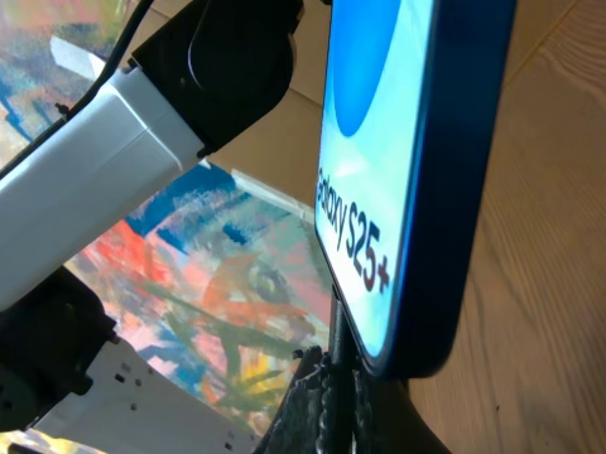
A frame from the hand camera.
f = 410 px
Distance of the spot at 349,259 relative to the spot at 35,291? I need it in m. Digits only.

0.291

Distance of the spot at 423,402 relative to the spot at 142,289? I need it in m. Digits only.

0.835

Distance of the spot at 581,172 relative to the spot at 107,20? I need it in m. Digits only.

0.787

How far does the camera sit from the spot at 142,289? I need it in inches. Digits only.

43.3

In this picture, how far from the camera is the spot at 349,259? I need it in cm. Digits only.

7.1

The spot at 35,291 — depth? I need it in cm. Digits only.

28.9

